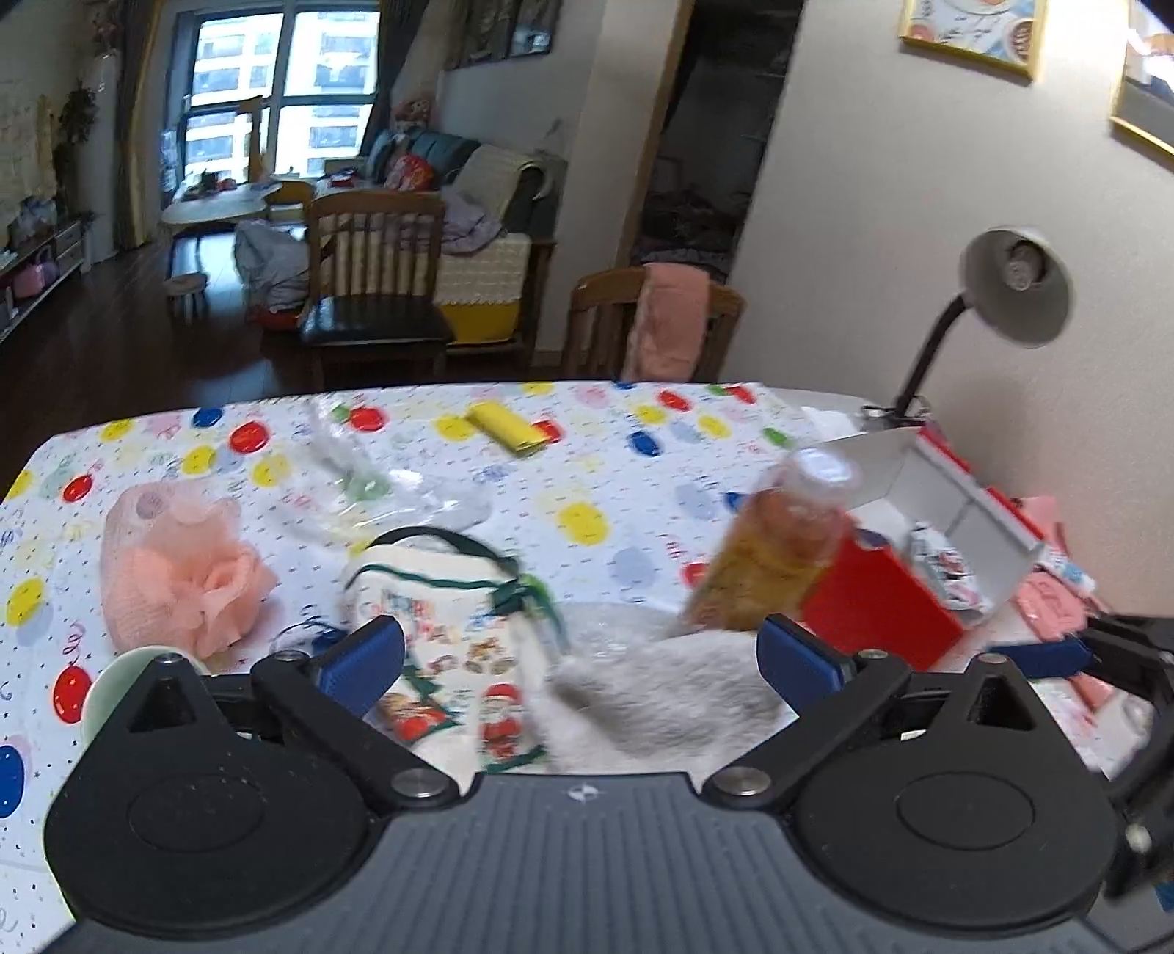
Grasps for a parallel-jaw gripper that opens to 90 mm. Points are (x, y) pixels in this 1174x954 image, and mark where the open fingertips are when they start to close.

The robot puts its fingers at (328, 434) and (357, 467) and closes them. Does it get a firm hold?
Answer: No

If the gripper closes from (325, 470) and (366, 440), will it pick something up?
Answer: Yes

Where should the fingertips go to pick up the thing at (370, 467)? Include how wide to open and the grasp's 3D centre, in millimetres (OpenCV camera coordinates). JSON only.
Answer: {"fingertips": [[315, 464], [368, 437]], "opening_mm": 59, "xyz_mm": [-209, -32, 449]}

